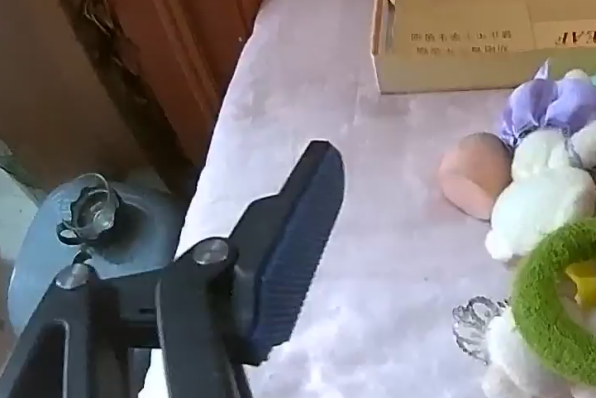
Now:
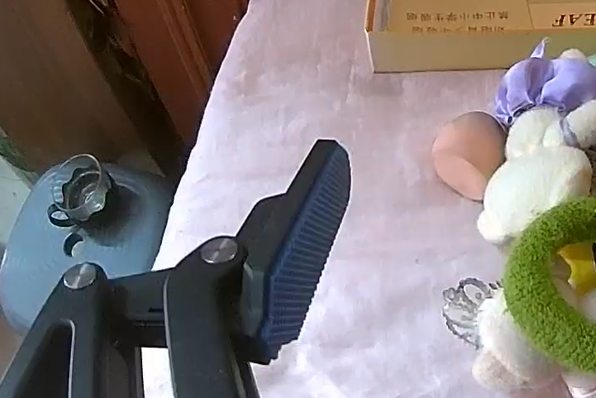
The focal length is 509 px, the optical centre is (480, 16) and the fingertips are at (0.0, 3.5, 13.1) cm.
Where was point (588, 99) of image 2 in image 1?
[592, 120]
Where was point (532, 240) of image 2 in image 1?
[538, 260]
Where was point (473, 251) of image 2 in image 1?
[481, 269]
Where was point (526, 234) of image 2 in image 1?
[533, 254]
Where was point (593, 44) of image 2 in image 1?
[595, 63]
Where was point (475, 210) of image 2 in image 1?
[483, 229]
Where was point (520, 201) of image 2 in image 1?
[526, 221]
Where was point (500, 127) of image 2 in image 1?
[506, 148]
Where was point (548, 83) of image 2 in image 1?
[552, 104]
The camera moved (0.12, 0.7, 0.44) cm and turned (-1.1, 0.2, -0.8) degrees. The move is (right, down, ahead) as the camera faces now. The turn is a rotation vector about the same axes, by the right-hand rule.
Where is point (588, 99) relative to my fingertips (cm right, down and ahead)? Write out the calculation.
Match in image 1: (592, 120)
Lens distortion: too large to triangulate
Depth by eye ≈ 23.8 cm
Right of the camera ≈ 5.2 cm
Down from the camera ≈ 4.0 cm
Offset = (right, down, depth) − fingertips = (5.2, 4.0, 23.8) − (0.0, 3.5, 13.1) = (5.2, 0.5, 10.7) cm
Between the fingers? no
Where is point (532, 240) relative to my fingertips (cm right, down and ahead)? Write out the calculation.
Match in image 1: (538, 260)
Lens distortion: too large to triangulate
Depth by eye ≈ 17.0 cm
Right of the camera ≈ 1.9 cm
Down from the camera ≈ 8.1 cm
Offset = (right, down, depth) − fingertips = (1.9, 8.1, 17.0) − (0.0, 3.5, 13.1) = (1.9, 4.6, 3.9) cm
Between the fingers? no
